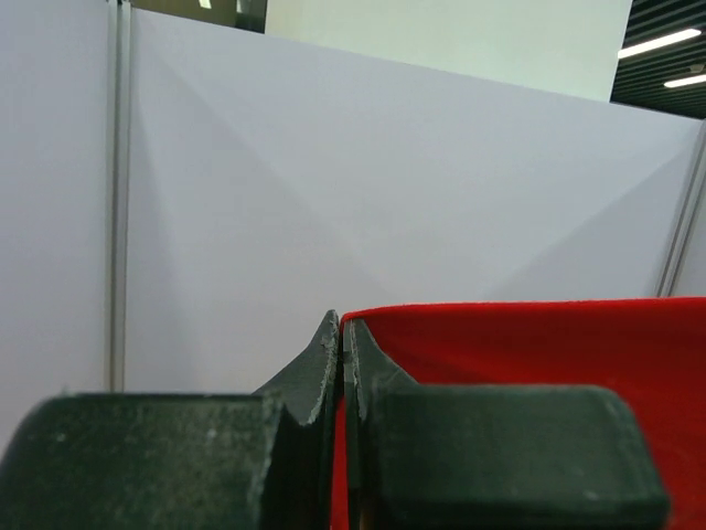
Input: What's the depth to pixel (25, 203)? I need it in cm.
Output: 61.3cm
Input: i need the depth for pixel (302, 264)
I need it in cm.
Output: 87.3cm
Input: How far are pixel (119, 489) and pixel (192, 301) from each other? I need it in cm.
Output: 87.3cm
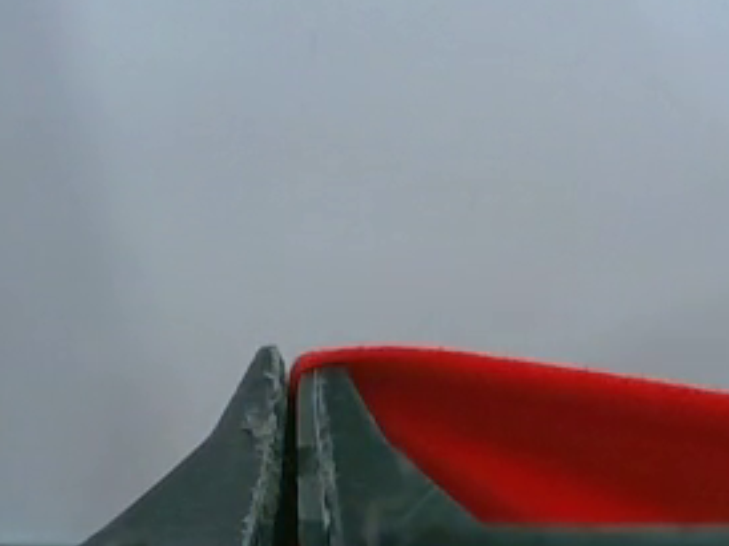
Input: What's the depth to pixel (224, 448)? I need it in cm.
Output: 10.7cm
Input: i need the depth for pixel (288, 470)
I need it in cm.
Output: 10.5cm
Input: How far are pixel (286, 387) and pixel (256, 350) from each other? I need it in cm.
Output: 68.3cm
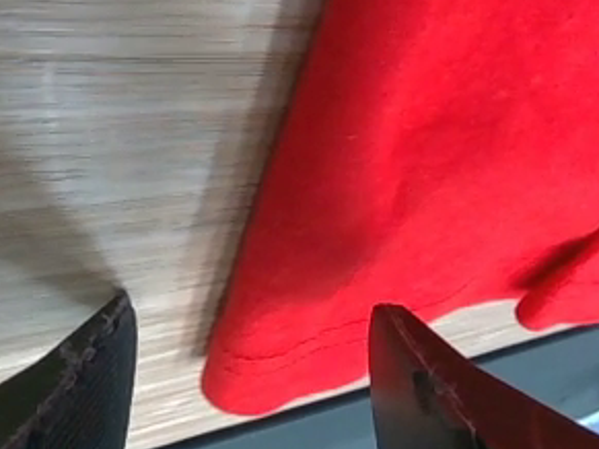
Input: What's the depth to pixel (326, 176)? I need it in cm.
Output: 13.0cm
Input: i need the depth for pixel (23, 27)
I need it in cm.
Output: 9.1cm
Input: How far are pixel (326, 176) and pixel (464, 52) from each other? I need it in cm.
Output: 2.9cm
